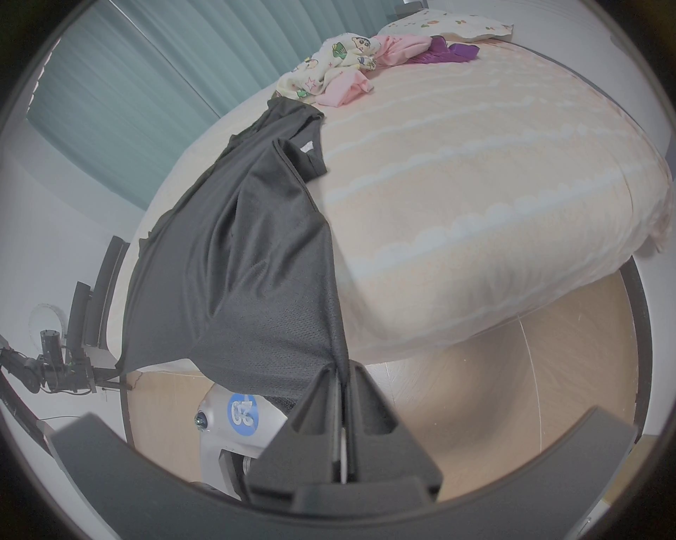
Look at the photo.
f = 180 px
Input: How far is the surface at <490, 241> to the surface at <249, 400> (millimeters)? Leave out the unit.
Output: 437
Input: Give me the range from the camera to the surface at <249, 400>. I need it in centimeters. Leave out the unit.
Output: 29.1
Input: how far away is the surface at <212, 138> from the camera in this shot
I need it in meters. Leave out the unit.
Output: 0.569
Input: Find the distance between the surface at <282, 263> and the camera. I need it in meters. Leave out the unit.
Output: 0.143
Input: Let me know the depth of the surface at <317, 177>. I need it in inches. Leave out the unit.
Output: 7.1
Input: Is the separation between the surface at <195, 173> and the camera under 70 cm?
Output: yes
